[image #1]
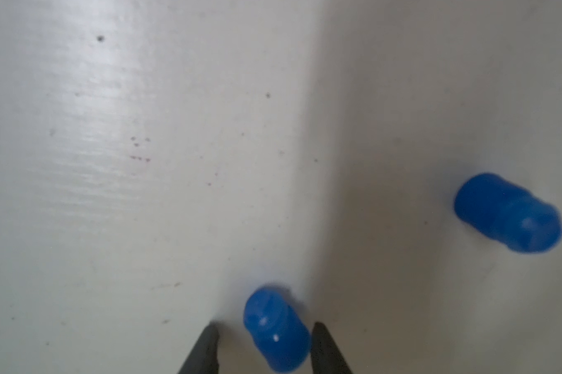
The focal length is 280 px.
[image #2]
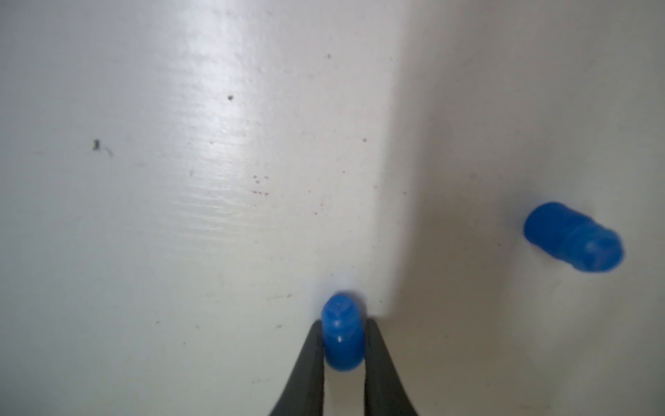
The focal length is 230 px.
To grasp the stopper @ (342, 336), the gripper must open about 15 mm.
